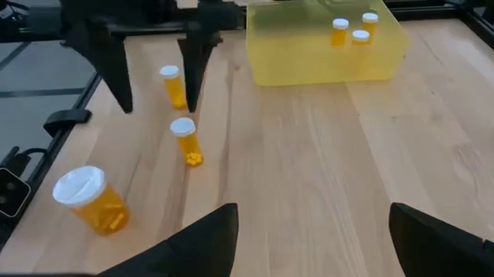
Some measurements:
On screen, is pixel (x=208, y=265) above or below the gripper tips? below
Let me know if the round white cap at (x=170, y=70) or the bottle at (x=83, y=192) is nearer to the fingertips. the bottle
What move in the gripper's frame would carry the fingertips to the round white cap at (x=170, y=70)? 6.8 inches to the left / 1.3 inches up / 13.0 inches forward
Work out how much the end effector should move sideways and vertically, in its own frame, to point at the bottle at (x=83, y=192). 7.8 inches to the left / 2.5 inches down
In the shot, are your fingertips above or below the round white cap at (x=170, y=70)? below
